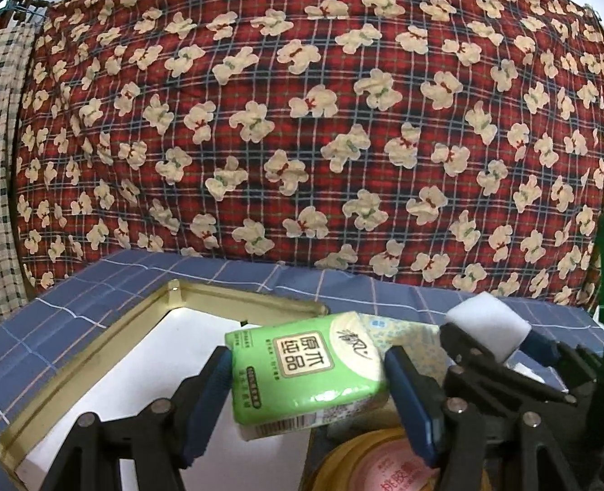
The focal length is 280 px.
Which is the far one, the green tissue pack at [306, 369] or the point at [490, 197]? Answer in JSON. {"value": "point at [490, 197]"}
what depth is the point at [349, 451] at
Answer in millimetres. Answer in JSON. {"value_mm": 121}
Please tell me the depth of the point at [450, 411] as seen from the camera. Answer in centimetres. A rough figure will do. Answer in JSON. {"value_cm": 6}
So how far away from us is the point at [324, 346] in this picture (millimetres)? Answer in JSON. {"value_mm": 111}
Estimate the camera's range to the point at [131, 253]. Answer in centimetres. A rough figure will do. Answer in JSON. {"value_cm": 51}
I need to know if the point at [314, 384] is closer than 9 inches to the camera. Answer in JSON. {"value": true}
